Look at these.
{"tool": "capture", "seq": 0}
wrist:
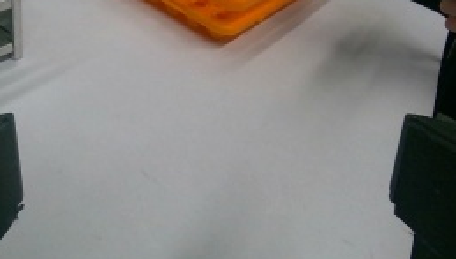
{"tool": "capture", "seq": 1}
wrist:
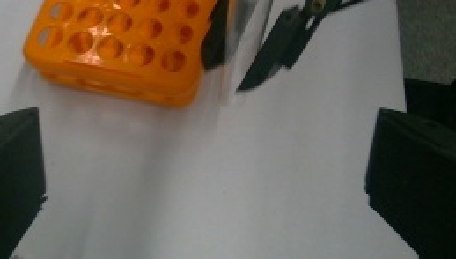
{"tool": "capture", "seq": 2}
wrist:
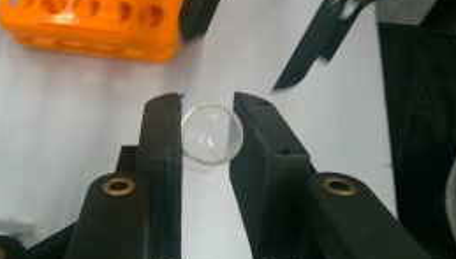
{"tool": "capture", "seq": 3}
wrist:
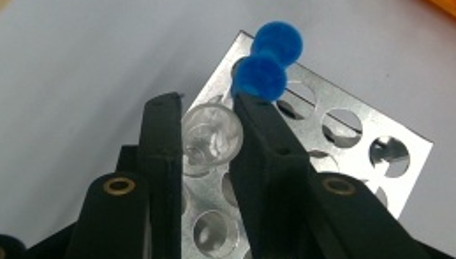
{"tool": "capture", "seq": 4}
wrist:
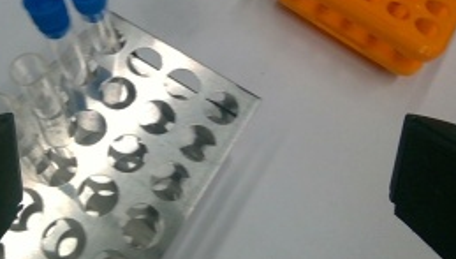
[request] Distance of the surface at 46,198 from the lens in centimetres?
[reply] Approximately 16.1 cm
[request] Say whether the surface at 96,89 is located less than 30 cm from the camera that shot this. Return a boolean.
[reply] True
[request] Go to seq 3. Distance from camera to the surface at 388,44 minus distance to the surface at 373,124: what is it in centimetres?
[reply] Approximately 9.6 cm
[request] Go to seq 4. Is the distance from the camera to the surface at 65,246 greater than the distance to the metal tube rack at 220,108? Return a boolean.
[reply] False
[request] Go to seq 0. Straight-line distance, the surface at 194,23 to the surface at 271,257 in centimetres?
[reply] Approximately 20.3 cm
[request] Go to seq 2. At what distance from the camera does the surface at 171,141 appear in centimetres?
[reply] Approximately 8.4 cm
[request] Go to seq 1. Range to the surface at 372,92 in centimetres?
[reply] Approximately 32.0 cm
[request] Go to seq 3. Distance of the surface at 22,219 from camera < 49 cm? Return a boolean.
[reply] True
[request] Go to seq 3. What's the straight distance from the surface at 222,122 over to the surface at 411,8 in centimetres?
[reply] Approximately 25.0 cm
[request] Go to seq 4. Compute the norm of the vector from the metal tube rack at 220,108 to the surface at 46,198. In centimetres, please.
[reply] Approximately 9.3 cm
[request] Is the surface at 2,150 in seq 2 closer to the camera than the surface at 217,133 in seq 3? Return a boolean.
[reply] False
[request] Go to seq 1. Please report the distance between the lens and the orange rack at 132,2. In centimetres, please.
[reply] Approximately 27.3 cm
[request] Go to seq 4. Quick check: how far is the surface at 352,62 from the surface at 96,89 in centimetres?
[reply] Approximately 21.7 cm
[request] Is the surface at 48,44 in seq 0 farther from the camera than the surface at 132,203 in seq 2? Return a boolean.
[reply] True
